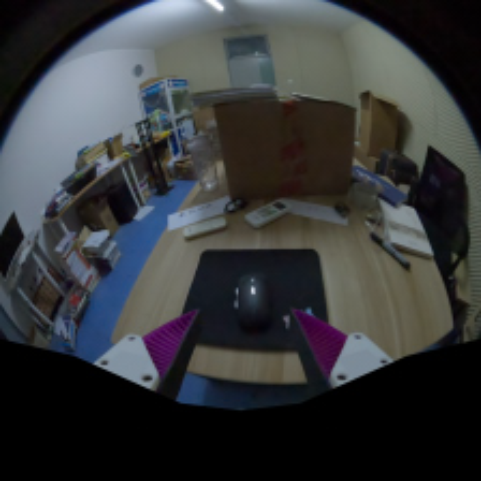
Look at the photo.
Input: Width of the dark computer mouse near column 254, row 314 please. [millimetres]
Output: 51
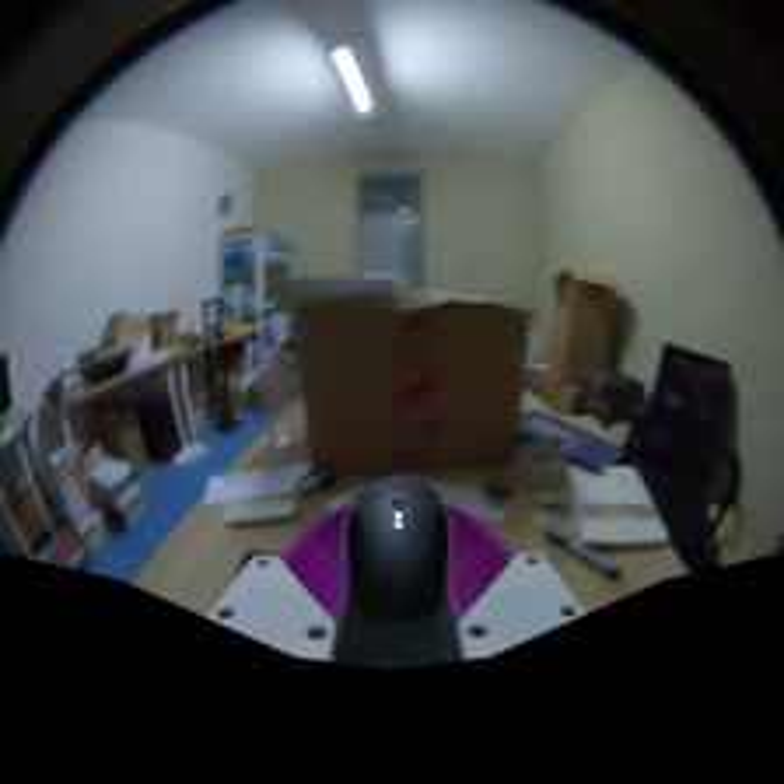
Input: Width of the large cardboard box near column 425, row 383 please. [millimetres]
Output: 385
